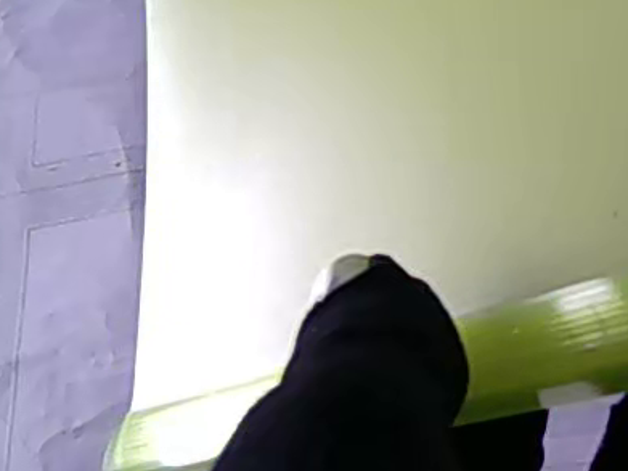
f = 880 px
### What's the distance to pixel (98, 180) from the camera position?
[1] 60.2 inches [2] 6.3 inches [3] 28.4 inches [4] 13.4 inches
3

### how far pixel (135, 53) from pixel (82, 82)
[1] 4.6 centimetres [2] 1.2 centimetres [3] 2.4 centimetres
1

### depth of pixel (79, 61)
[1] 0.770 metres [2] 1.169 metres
1

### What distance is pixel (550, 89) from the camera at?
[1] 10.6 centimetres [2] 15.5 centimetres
2

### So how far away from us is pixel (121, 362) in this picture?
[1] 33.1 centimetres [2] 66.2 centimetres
2

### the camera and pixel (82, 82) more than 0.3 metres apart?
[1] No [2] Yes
2

